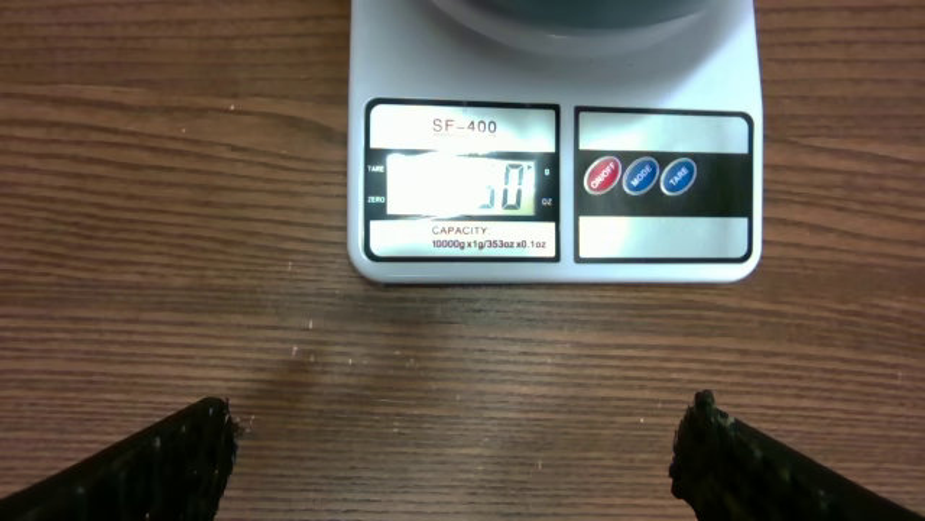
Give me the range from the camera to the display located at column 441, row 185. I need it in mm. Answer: The depth is 163 millimeters.
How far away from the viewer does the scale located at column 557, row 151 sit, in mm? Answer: Approximately 166 millimeters.
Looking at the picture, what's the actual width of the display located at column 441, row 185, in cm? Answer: Something like 2.0 centimeters.
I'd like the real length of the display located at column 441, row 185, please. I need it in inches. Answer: around 2.0 inches
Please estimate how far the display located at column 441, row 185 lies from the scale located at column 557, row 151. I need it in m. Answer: Somewhere around 0.043 meters.
